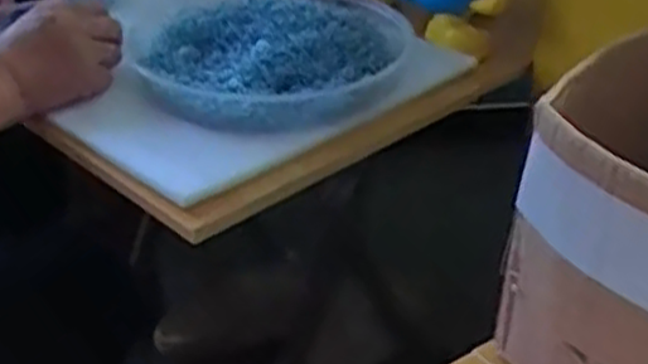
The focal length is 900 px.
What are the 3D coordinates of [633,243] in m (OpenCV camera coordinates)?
(0.118, 0.024, 0.345)

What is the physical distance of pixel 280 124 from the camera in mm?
662

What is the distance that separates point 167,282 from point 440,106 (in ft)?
1.884

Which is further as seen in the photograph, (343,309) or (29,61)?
(343,309)

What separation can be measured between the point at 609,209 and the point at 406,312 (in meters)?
0.753

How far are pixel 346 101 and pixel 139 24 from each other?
210 millimetres

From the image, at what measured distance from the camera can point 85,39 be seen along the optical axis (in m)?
0.710

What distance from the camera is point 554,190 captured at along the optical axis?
0.386 meters

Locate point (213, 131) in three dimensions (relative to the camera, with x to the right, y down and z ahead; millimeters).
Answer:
(-81, -37, 664)

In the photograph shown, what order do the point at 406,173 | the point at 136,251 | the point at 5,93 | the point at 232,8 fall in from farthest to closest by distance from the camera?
the point at 136,251, the point at 406,173, the point at 232,8, the point at 5,93

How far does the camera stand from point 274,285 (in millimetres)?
1145

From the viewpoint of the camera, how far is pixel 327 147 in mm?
661

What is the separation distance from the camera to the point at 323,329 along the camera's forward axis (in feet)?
3.401

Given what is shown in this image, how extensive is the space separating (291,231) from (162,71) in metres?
0.452

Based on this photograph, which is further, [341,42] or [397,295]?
[397,295]

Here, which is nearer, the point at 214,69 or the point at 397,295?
the point at 214,69

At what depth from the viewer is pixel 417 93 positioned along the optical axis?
0.719 meters

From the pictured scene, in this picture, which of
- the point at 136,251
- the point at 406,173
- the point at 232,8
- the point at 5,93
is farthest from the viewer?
the point at 136,251

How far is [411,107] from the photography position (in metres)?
0.716

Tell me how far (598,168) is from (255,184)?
12.57 inches

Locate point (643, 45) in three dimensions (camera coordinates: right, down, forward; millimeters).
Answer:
(165, -70, 466)

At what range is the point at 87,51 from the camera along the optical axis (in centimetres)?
70.9

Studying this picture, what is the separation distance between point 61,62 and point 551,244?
0.444 m
